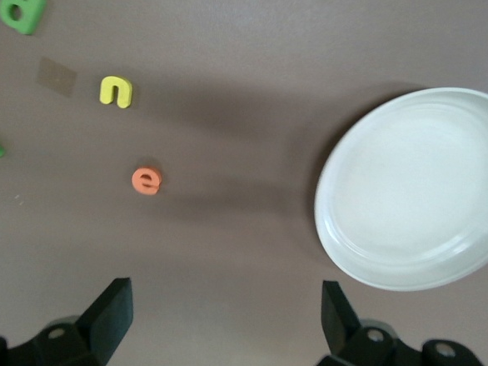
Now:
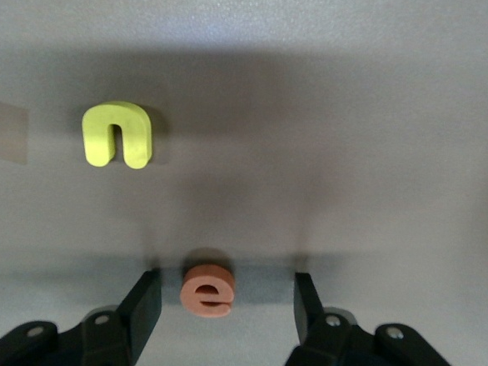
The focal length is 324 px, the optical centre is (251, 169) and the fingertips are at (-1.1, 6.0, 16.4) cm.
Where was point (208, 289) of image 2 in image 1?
[146, 177]
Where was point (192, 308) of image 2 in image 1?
[137, 187]
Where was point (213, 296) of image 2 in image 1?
[149, 181]
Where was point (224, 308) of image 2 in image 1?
[153, 189]
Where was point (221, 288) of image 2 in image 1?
[154, 177]
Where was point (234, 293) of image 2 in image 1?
[160, 181]
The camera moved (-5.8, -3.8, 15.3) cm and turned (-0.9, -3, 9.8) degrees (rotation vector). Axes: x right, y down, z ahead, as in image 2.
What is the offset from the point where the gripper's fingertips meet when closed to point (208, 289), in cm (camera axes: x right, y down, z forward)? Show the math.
In image 1: (146, 177)
Lens distortion: small
With the camera's turn undone = (146, 177) rotated by (0.9, 3, -9.8) degrees = (167, 188)
Parallax in y = 188 - 289 = -101 px
Pixels from centre = 188 - 169 = 19 px
Depth = (focal length * move down - pixels from centre * move ahead) / parallax = (324 * (-3.8) - 19 * 15.3) / (-101) = (-1231.2 - 290.7) / (-101) = -1521.9 / (-101) = 15.1 cm
Right of the camera = (x - centre x) * depth / focal length = (208 - 251) * 15.1 / 324 = -2.0 cm
Down from the camera = (y - centre y) * depth / focal length = (289 - 169) * 15.1 / 324 = 5.6 cm
Offset = (right, down, depth) - fingertips = (-2.0, 5.6, 15.1) - (-1.1, 6.0, 16.4) = (-0.9, -0.4, -1.3) cm
Would the fingertips close on that exact spot? yes
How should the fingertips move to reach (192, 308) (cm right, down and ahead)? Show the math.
In image 1: (137, 187)
Lens distortion: small
With the camera's turn undone = (137, 187) rotated by (0.9, 3, -9.8) degrees = (160, 199)
Parallax in y = 199 - 308 = -109 px
Pixels from centre = 199 - 169 = 30 px
Depth = (focal length * move down - pixels from centre * move ahead) / parallax = (324 * (-3.8) - 30 * 15.3) / (-109) = (-1231.2 - 459) / (-109) = -1690.2 / (-109) = 15.5 cm
Right of the camera = (x - centre x) * depth / focal length = (192 - 251) * 15.5 / 324 = -2.8 cm
Down from the camera = (y - centre y) * depth / focal length = (308 - 169) * 15.5 / 324 = 6.6 cm
Offset = (right, down, depth) - fingertips = (-2.8, 6.6, 15.5) - (-1.1, 6.0, 16.4) = (-1.7, 0.6, -0.9) cm
Would the fingertips close on that exact spot? yes
